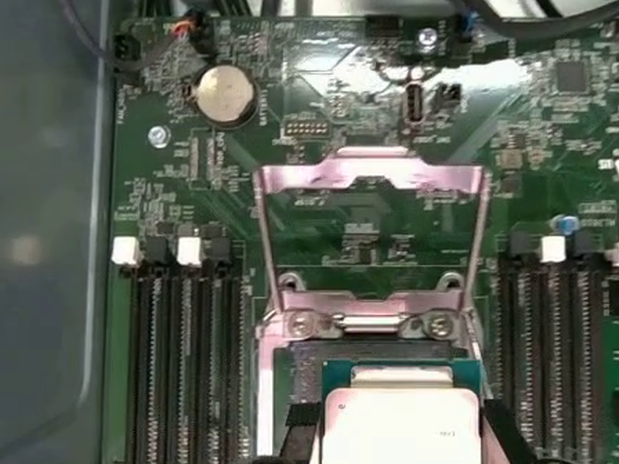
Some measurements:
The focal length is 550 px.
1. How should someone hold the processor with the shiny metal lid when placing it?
by its edges, gently
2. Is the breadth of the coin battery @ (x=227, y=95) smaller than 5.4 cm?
yep
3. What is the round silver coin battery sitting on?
the green circuit board
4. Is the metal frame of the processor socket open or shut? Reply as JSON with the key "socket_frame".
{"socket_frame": "open"}
